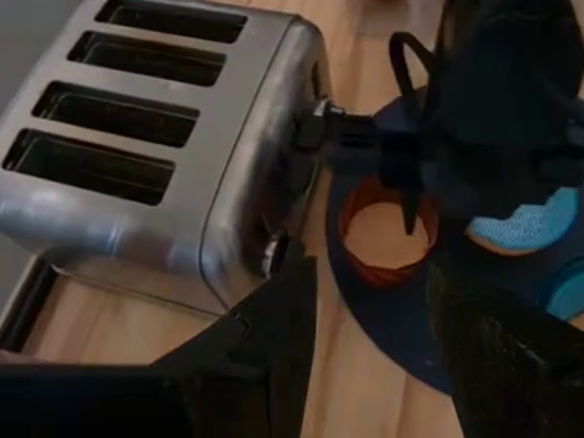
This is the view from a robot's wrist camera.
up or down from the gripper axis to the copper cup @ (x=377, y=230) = down
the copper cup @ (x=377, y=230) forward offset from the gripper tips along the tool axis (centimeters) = 30.7
